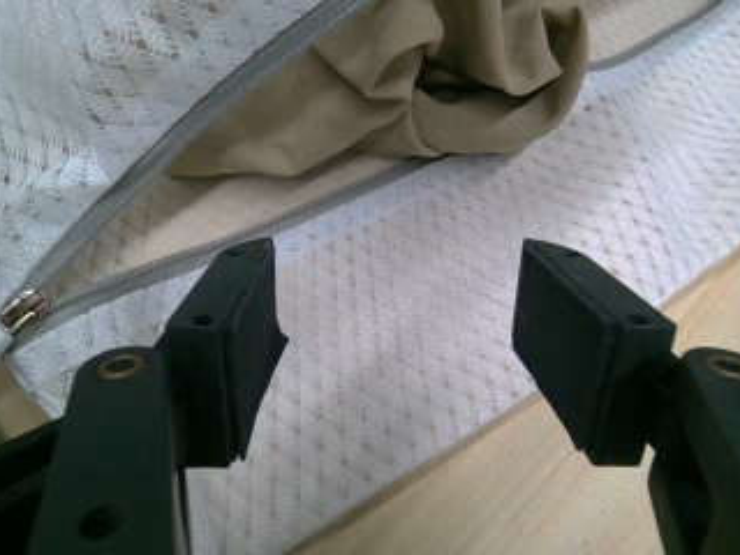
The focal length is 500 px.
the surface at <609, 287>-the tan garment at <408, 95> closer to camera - the surface at <609, 287>
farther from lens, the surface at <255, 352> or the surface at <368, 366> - the surface at <368, 366>
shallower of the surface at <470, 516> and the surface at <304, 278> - the surface at <470, 516>
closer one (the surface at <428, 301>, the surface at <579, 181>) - the surface at <428, 301>
